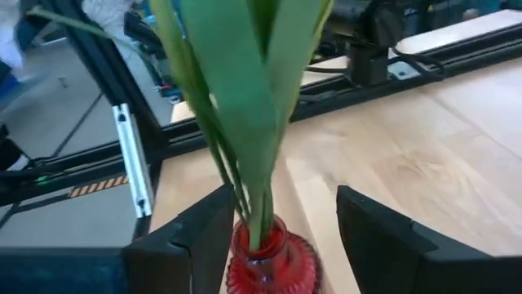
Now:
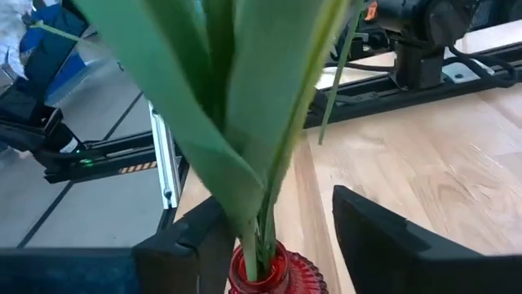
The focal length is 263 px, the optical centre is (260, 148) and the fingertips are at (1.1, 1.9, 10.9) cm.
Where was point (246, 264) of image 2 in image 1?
[250, 232]
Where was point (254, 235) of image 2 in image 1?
[260, 198]
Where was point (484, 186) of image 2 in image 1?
[433, 164]
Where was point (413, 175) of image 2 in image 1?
[375, 160]
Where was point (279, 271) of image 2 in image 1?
[278, 242]
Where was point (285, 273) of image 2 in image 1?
[283, 244]
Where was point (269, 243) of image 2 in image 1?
[269, 215]
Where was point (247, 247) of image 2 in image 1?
[254, 212]
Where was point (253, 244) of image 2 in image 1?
[260, 209]
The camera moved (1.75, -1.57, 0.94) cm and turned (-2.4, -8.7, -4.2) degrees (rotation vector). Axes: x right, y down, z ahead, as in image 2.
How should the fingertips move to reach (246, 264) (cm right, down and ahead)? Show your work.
Match in image 1: (250, 232)
Lens distortion: small
Corrected for the turn = (250, 232) rotated by (2.4, 8.7, 4.2) degrees = (284, 221)
Shift in y = 221 − 264 = -43 px
Pixels from centre = 221 − 148 = 73 px
Depth = (focal length × move down − pixels from centre × move ahead) / shift = (263 × (-1.57) − 73 × 0.94) / (-43) = (-412.91 − 68.62) / (-43) = -481.53 / (-43) = 11.2 cm
Right of the camera = (x − centre x) × depth / focal length = (246 − 260) × 11.2 / 263 = -0.6 cm
Down from the camera = (y − centre y) × depth / focal length = (264 − 148) × 11.2 / 263 = 4.9 cm
Offset = (right, down, depth) − fingertips = (-0.6, 4.9, 11.2) − (1.1, 1.9, 10.9) = (-1.7, 3.0, 0.3) cm
If I closed now, would that point be between the fingertips? no
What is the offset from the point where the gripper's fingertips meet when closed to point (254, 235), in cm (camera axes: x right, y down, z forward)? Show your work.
Match in image 1: (260, 198)
Lens distortion: small
Corrected for the turn = (260, 198) rotated by (2.4, 8.7, 4.2) degrees = (297, 188)
Shift in y = 188 − 235 = -47 px
Pixels from centre = 188 − 148 = 40 px
Depth = (focal length × move down − pixels from centre × move ahead) / shift = (263 × (-1.57) − 40 × 0.94) / (-47) = (-412.91 − 37.6) / (-47) = -450.51 / (-47) = 9.6 cm
Right of the camera = (x − centre x) × depth / focal length = (254 − 260) × 9.6 / 263 = -0.2 cm
Down from the camera = (y − centre y) × depth / focal length = (235 − 148) × 9.6 / 263 = 3.2 cm
Offset = (right, down, depth) − fingertips = (-0.2, 3.2, 9.6) − (1.1, 1.9, 10.9) = (-1.3, 1.3, -1.3) cm
If I closed now, would that point be between the fingertips? yes
